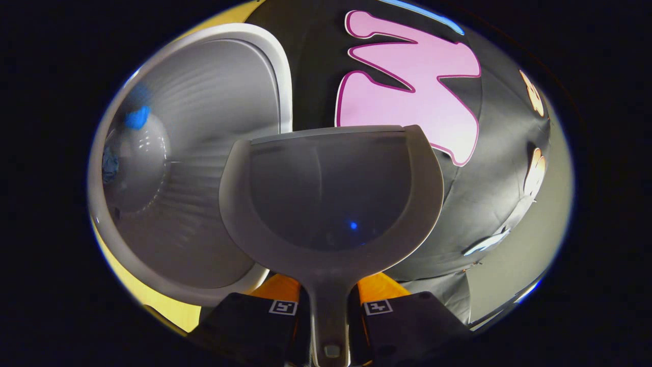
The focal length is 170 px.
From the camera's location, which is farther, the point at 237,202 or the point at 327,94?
the point at 327,94

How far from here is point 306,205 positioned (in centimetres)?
15.3

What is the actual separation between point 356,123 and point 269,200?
0.677ft

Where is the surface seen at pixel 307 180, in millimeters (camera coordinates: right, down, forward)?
(-19, -8, 157)

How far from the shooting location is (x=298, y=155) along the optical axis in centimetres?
16.2

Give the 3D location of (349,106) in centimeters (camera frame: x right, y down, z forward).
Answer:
(3.8, -15.7, 24.6)

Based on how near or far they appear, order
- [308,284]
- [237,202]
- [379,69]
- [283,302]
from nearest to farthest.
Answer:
[283,302], [308,284], [237,202], [379,69]

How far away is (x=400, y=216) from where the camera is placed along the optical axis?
0.139 meters

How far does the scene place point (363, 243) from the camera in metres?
0.138

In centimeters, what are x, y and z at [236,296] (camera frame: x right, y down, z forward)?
(-5.2, 7.2, 6.2)

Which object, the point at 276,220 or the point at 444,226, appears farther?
the point at 444,226

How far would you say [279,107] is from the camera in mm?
187

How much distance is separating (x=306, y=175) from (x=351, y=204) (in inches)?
2.13

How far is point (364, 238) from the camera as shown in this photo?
0.463 feet

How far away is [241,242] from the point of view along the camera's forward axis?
0.116 meters

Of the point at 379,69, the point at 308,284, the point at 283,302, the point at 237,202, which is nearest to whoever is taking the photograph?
the point at 283,302

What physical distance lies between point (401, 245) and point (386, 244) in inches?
0.51

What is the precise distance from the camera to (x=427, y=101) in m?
0.216

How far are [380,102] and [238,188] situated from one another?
260mm

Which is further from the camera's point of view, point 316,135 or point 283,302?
point 316,135

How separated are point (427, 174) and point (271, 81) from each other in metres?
0.209

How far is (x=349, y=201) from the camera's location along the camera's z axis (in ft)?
0.494

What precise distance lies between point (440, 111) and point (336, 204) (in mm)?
286
